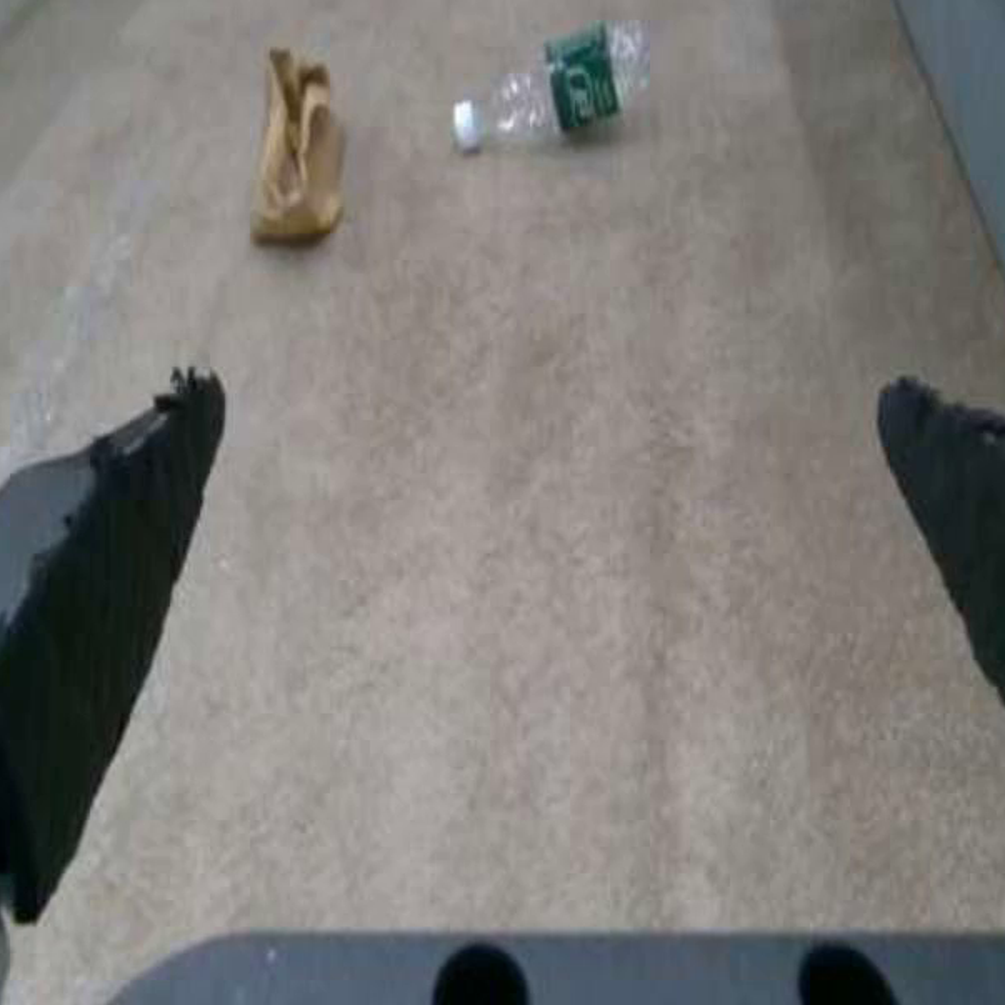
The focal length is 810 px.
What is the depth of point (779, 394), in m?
0.535
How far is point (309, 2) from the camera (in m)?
0.997
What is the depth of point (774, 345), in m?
0.562
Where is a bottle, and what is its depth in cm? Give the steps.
Pixel: (592, 75)
Endpoints: (454, 129), (647, 54)
Size in the image = sqrt((647 - 454)**2 + (129 - 54)**2) = 207 px
Actual size ~ 17.8 cm
Depth = focal length * actual size / size in the image = 810 * 17.8 / 207 = 69.7 cm
